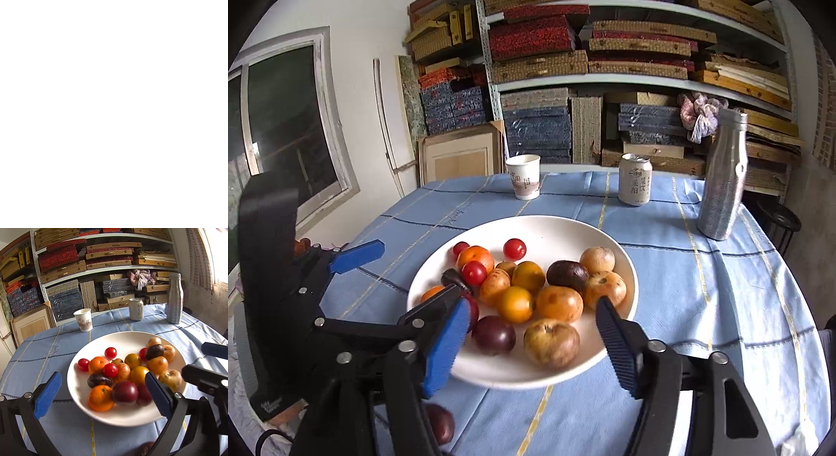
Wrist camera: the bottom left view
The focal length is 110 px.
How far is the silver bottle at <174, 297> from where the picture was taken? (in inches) About 13.9 in.
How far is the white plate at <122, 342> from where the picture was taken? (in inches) About 12.3 in.
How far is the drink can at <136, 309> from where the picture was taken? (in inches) About 16.8 in.
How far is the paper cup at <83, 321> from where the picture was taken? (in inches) About 15.9 in.
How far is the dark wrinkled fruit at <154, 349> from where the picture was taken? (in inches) About 8.0 in.
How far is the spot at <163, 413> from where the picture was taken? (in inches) About 2.7 in.
